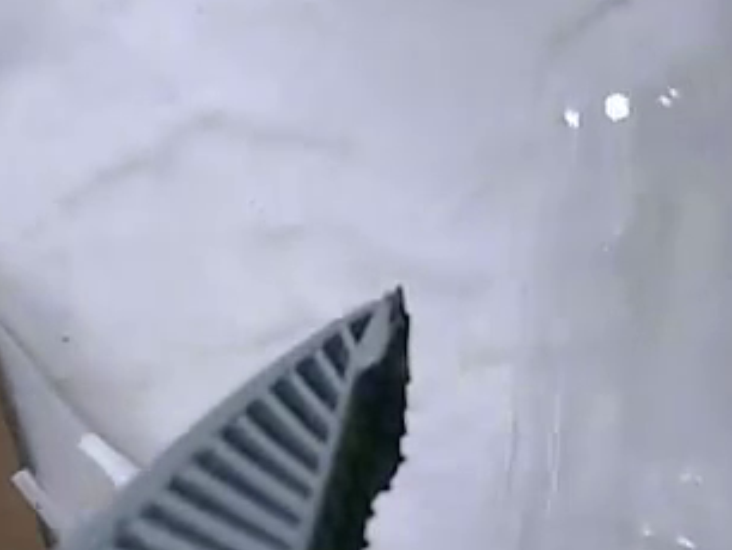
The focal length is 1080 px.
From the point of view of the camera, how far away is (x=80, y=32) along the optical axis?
0.804 ft

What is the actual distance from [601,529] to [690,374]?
3.6 cm

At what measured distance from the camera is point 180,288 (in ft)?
0.805

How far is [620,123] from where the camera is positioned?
191mm

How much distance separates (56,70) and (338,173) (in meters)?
0.074

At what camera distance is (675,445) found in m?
0.198

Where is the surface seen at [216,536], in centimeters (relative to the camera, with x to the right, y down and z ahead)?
(-1.2, 2.2, 9.7)

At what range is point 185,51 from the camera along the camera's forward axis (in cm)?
23.4

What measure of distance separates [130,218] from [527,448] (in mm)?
102

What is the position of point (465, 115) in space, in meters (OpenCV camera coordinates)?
(0.019, -0.031, 0.206)

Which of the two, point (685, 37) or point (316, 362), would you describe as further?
point (685, 37)

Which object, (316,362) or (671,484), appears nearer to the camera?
(316,362)

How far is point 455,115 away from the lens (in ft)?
0.678

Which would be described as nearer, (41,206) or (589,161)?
(589,161)

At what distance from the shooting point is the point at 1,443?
10.35 inches

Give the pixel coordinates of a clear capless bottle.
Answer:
(675, 383)

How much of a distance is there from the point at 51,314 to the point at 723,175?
0.158 m

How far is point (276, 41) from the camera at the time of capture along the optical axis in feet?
0.730
